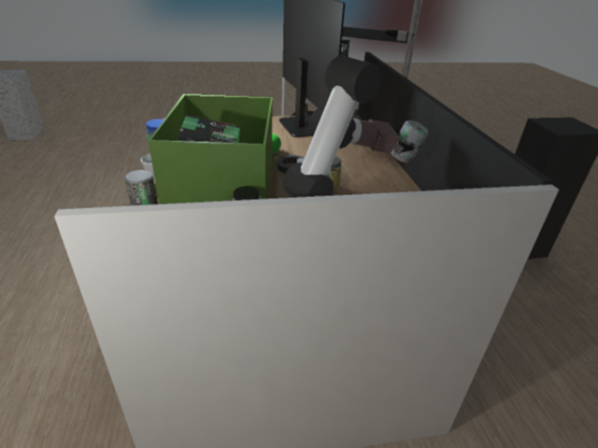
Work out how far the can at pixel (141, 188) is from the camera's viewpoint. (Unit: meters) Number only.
1.11

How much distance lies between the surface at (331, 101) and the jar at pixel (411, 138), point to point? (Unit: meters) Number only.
0.33

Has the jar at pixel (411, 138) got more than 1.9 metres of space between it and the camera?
no

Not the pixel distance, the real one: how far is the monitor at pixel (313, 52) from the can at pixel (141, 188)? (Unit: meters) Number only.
0.84

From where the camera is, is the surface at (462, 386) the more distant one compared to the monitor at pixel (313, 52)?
no

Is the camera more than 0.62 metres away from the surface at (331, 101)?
yes

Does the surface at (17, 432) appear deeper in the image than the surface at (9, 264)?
no

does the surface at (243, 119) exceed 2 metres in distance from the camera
no

